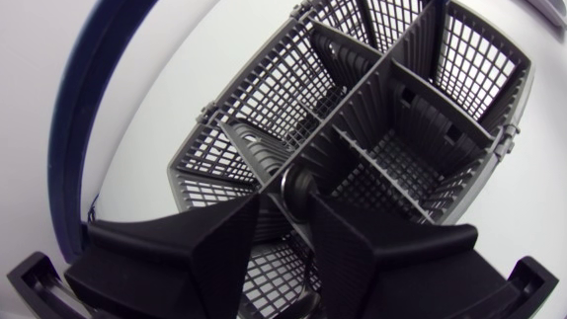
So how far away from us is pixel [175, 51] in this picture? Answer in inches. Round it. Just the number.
18
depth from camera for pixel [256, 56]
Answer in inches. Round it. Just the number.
5
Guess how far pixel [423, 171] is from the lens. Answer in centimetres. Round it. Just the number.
17
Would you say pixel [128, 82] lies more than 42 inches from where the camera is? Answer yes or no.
no
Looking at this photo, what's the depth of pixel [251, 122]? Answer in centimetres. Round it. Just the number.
18
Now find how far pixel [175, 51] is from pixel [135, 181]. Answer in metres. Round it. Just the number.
0.32
